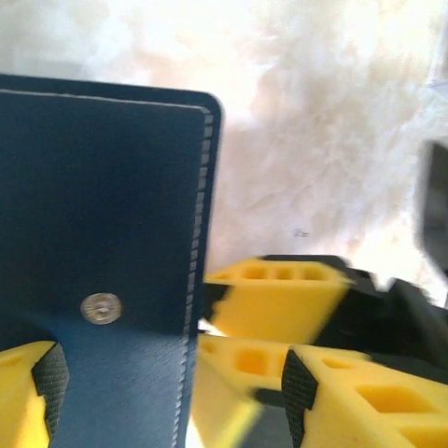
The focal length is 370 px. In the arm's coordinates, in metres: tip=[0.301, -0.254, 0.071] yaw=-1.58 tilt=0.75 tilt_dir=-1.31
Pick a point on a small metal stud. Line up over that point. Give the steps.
Small metal stud: at (100, 308)
Where the gripper would land: (156, 349)
Error right in the image ≈ -0.014 m
Error up in the image ≈ 0.015 m
Image right, in the arm's axes = (cos(yaw), sin(yaw)) = (cos(-1.58), sin(-1.58)) = (-0.009, -1.000)
Image up, in the arm's axes = (-sin(yaw), cos(yaw)) = (1.000, -0.009)
Move = error right × image right + error up × image up = -0.014 × (-0.009, -1.000) + 0.015 × (1.000, -0.009) = (0.015, 0.014) m
Target = tip + move = (0.301, -0.254) + (0.015, 0.014) = (0.316, -0.240) m
Distance to move = √(0.015² + 0.014²) = 0.021 m
Already lined up (within 0.02 m)? 0.021 ≥ 0.02, so no
